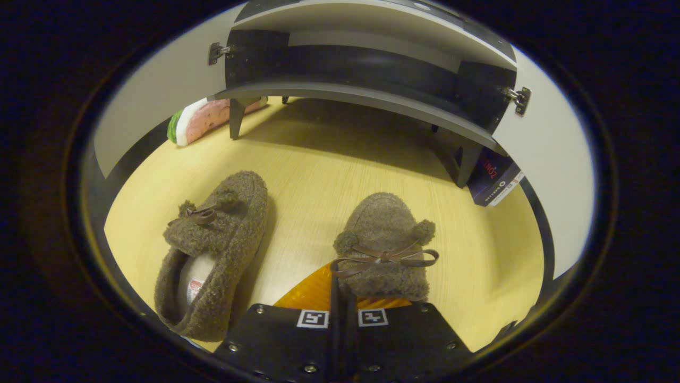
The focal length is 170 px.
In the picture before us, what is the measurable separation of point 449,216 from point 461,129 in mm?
150

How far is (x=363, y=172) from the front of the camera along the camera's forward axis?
264 millimetres

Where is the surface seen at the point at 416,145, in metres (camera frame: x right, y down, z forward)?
(0.172, -0.130, 0.353)

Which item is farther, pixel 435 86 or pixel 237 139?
pixel 435 86

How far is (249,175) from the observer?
165mm

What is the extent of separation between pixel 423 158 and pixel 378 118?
0.646ft

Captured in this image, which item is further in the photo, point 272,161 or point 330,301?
point 272,161

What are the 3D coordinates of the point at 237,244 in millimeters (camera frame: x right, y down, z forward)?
(-87, 47, 120)

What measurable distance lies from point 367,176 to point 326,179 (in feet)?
0.21

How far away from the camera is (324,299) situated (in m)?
0.09

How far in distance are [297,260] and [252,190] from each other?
94 millimetres

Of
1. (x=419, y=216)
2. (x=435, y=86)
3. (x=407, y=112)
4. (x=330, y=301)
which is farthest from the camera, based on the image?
(x=435, y=86)

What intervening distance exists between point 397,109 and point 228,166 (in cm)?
27.4

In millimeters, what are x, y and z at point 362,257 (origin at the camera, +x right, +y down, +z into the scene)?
(16, 53, 123)

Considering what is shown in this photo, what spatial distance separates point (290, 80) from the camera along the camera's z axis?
0.24 m

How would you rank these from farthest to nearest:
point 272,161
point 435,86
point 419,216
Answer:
point 435,86 → point 272,161 → point 419,216

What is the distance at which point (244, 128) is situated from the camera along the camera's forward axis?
0.32 m

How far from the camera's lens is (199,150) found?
257 millimetres

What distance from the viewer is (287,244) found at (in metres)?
0.17

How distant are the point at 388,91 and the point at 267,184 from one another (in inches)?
10.60

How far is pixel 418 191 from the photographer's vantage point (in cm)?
25.4

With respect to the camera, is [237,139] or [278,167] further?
[237,139]

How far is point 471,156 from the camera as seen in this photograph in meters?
0.23
